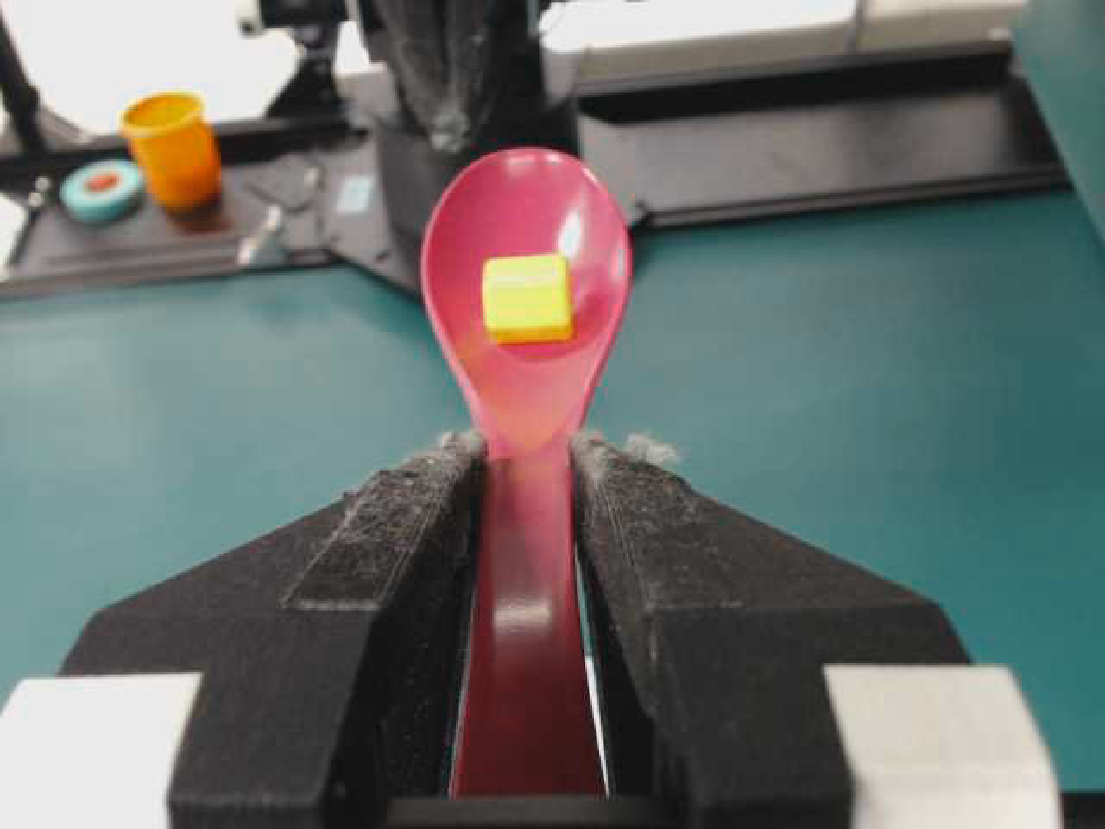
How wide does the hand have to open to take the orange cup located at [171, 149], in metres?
0.053
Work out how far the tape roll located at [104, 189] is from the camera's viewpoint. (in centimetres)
79.7
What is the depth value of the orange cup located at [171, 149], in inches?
29.7
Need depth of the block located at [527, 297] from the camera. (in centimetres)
18.5
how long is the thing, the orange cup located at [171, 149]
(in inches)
3.3
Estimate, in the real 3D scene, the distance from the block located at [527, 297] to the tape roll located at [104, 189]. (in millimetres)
702
